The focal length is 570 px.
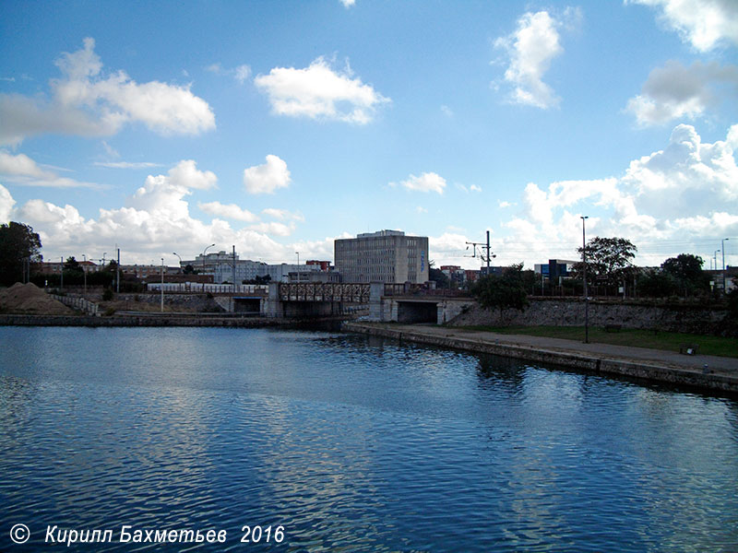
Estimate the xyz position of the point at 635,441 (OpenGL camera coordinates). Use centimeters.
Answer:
(1219, -754, -2630)

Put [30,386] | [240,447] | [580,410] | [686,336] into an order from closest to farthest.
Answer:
[240,447], [580,410], [30,386], [686,336]

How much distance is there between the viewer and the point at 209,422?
29734 millimetres

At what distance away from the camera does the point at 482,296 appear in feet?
243

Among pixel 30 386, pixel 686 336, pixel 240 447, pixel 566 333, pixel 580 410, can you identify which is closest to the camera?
pixel 240 447

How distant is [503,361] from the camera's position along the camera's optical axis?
53.2m

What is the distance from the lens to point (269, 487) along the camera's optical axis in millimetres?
20562

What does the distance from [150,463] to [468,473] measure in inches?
496

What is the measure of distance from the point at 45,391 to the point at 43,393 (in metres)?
0.70

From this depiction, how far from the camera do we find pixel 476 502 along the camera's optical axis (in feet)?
63.8

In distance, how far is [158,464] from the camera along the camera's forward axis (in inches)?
900

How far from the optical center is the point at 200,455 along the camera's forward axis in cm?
2402

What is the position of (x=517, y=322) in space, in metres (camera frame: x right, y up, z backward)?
(19.96, -6.16, -77.44)

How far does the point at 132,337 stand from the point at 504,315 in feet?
168

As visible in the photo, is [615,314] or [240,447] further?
[615,314]

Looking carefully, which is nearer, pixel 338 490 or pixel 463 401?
pixel 338 490

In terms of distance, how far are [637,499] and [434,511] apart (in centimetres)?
721

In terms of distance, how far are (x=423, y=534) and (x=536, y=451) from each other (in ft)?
32.8

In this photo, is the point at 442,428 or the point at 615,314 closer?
the point at 442,428

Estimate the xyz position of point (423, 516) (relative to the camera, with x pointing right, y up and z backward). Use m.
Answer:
(1.74, -7.63, -18.23)

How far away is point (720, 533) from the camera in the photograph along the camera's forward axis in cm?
1708

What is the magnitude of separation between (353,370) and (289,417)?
18.1 meters

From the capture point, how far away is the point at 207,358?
56312mm
